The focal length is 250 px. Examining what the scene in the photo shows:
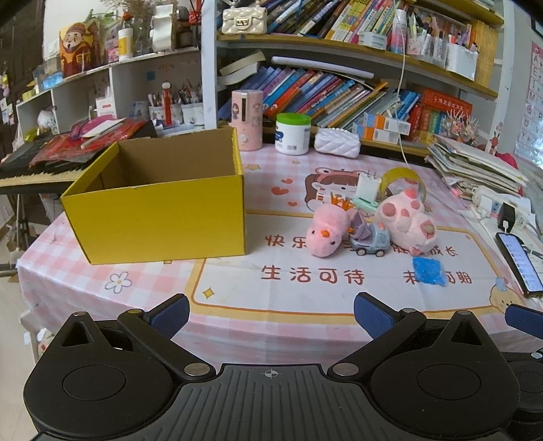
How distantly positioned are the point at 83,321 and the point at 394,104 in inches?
34.64

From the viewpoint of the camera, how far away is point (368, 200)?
18.26 inches

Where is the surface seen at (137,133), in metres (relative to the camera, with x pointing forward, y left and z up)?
(0.659, 0.420, 0.312)

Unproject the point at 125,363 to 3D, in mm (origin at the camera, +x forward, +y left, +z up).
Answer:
(56, 42, -37)

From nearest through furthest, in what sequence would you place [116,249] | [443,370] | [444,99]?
[443,370]
[116,249]
[444,99]

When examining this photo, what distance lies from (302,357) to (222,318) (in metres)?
0.100

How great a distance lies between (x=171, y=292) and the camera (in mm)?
284

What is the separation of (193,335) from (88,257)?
0.644 ft

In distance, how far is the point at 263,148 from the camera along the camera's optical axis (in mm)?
679

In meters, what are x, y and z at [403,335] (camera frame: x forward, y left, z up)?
(0.074, -0.045, -0.035)

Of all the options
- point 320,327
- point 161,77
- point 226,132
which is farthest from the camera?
point 161,77

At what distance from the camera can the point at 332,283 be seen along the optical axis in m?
0.309

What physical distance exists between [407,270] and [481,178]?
1.413 feet

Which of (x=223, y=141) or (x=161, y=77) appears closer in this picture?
(x=223, y=141)

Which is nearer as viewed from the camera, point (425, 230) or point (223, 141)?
point (425, 230)

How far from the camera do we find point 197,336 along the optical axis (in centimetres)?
26.5

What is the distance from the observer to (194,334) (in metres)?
0.264

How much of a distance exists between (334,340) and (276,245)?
0.534 ft

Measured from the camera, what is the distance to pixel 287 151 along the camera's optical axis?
635 mm

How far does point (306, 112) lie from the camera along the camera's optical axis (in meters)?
0.728

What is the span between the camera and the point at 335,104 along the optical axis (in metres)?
0.702

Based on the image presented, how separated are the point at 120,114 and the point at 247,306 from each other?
2.979ft
